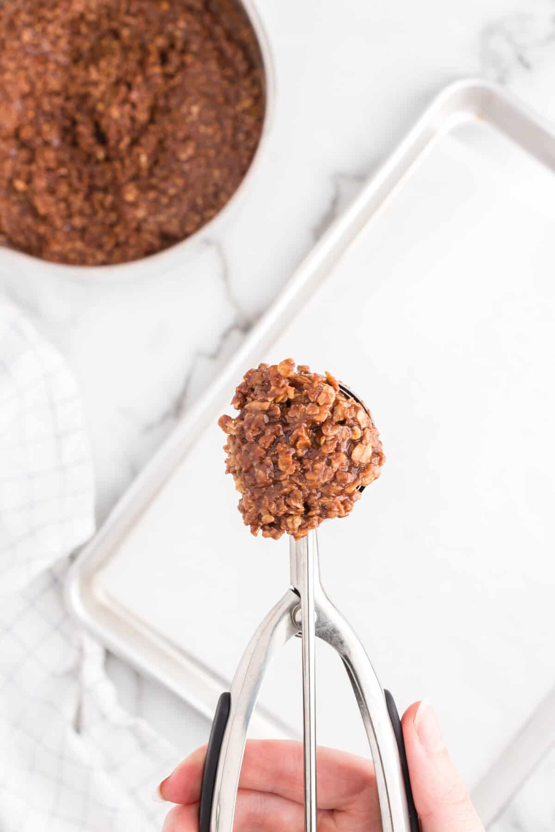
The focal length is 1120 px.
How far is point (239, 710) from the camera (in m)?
0.335
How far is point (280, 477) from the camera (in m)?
0.315
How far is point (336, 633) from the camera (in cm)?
33.6
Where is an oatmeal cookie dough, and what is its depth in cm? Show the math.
Position in the image: (298, 449)
Opposite edges: (286, 358), (306, 533)
Apparent size = √((306 − 286)² + (533 − 358)²) = 176 px
Physical size ≈ 5.0 cm
Distance from the camera = focal length × physical size / apparent size = 1120 × 5.0 / 176 = 31.8 cm
